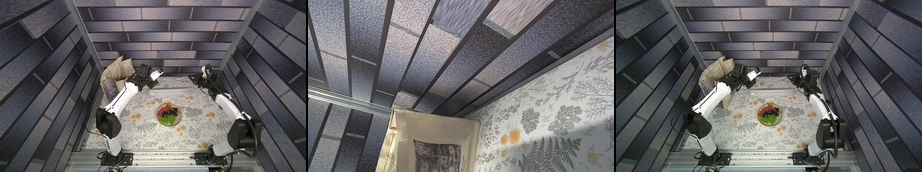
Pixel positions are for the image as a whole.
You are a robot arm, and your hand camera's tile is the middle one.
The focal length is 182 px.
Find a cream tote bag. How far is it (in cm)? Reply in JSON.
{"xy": [428, 157], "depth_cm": 52.7}
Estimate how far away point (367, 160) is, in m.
0.794
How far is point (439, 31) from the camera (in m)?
0.430
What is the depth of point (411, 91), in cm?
70.0
